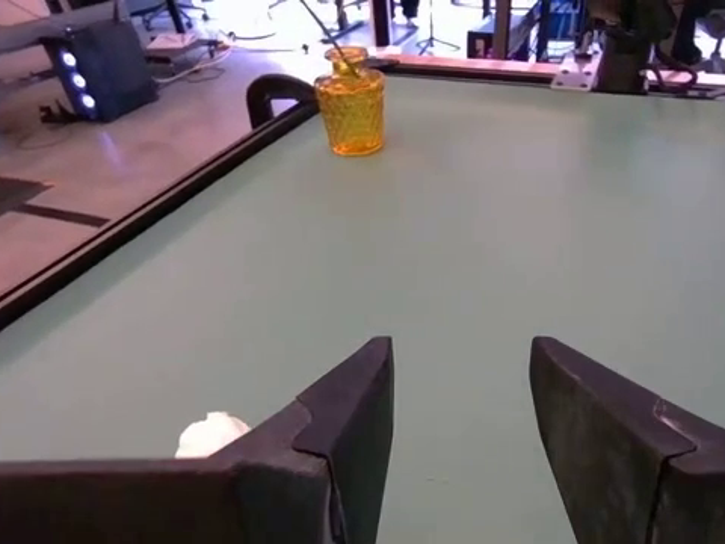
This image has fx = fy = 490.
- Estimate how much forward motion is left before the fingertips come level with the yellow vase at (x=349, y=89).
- 42 centimeters.
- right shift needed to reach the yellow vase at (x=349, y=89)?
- No.
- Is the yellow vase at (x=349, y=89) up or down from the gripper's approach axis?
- Up.
